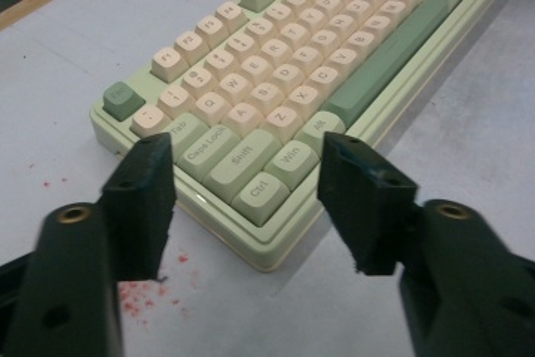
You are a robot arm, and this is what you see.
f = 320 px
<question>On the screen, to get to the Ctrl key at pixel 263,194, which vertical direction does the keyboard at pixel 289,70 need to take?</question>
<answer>down</answer>
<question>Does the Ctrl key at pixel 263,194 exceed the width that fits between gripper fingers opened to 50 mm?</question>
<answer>nope</answer>
